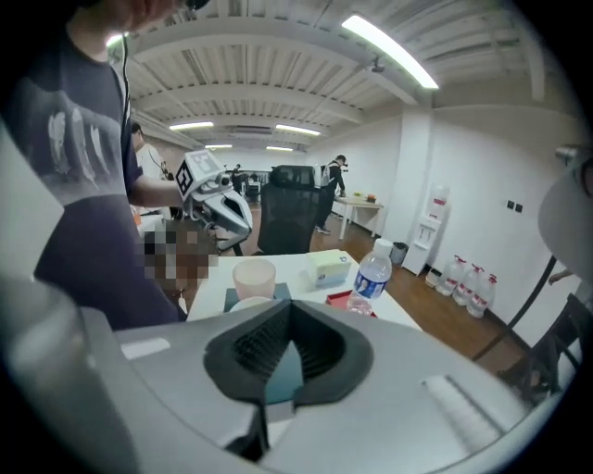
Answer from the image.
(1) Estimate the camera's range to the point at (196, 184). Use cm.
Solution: 21 cm
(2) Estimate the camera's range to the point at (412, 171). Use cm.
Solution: 177 cm
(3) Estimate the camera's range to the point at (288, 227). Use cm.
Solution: 102 cm
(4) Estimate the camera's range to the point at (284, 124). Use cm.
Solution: 368 cm
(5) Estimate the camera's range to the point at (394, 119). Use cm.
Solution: 196 cm
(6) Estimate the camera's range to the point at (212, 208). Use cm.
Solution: 23 cm
